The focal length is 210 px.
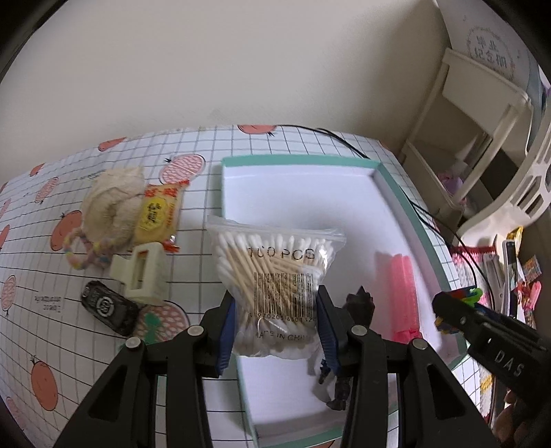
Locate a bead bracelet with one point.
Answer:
[81, 250]

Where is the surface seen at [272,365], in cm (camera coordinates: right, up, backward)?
(-0.2, -10.5, -14.8)

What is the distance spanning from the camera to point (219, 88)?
0.308 metres

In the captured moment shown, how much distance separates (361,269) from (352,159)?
15.8 centimetres

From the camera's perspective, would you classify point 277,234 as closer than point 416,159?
Yes

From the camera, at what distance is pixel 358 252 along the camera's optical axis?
0.711ft

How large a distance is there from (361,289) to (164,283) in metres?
0.176

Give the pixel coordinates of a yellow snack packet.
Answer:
[158,212]

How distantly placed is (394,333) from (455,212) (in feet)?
0.961

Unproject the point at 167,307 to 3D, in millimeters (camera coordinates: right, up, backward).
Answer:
(-95, -64, -164)

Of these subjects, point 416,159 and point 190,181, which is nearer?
point 190,181

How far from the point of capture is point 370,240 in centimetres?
22.7

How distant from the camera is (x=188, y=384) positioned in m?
0.050

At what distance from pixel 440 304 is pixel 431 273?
9.9cm

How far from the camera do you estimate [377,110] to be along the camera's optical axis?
1.177 ft

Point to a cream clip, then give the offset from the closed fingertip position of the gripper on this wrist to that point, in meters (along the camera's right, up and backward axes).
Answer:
(143, 276), offset (-0.106, 0.002, -0.016)

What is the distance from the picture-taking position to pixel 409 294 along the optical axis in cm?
17.0

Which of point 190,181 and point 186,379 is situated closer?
point 186,379

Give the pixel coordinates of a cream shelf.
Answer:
[482,114]

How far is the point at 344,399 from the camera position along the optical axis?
116 mm

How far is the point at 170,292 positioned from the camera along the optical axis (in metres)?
0.171
